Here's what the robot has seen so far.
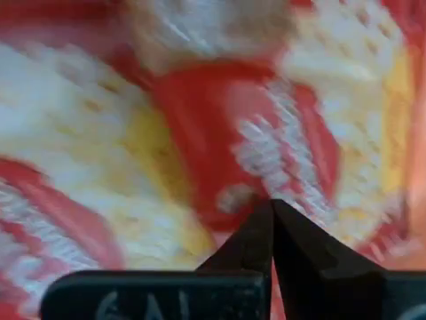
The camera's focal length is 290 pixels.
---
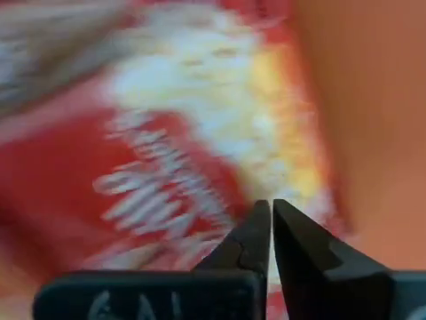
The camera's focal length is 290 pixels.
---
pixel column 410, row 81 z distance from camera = 0.111m.
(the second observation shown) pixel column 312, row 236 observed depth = 0.071m.
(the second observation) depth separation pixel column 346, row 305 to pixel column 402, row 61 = 0.064m.
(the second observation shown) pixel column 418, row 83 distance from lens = 0.111m.
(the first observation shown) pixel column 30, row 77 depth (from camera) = 0.084m.
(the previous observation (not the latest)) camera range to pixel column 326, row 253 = 0.063m.
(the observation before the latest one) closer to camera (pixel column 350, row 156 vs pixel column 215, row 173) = Pixel column 215, row 173.
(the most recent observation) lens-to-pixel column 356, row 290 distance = 0.042m.
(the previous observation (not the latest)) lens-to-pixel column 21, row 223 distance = 0.093m.
